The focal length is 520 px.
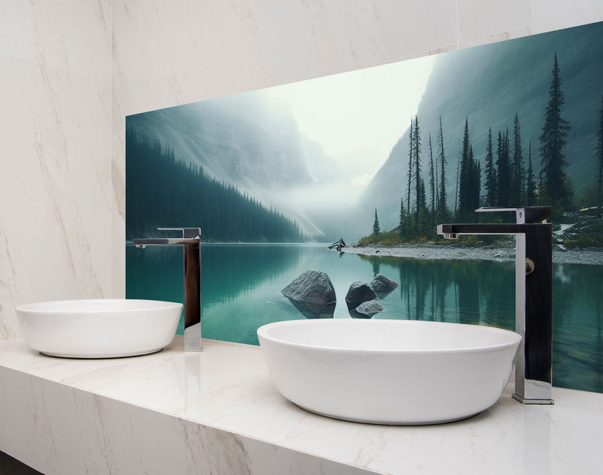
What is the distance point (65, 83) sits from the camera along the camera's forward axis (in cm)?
196

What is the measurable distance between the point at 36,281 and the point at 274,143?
995 mm

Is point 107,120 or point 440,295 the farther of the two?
point 107,120

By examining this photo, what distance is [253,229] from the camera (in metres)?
1.67

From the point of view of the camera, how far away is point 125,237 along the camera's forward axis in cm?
204

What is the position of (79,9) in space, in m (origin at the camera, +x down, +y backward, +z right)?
(-0.87, -2.01, -0.85)

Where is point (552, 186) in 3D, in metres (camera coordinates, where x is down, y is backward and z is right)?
(-0.11, -1.14, 0.55)

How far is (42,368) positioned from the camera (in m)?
1.33

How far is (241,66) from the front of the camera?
168cm

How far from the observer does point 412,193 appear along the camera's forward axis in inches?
53.0

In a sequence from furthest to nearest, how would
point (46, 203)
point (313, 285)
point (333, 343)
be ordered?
point (46, 203) > point (313, 285) > point (333, 343)

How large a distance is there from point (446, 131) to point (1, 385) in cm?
130

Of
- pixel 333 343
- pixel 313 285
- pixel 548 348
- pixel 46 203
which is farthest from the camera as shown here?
pixel 46 203

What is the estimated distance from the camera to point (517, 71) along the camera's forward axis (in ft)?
3.91

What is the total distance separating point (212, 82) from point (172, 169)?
0.34m

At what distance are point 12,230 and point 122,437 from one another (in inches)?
42.2

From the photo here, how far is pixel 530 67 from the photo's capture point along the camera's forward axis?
1.18 meters

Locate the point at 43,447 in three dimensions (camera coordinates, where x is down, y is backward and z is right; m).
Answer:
(0.49, -1.20, -0.60)

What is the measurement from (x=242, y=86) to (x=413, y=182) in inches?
26.7

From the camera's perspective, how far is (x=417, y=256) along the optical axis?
4.40 ft

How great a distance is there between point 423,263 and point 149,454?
78cm

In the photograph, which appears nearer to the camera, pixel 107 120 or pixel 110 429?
pixel 110 429

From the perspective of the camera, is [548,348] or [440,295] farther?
[440,295]
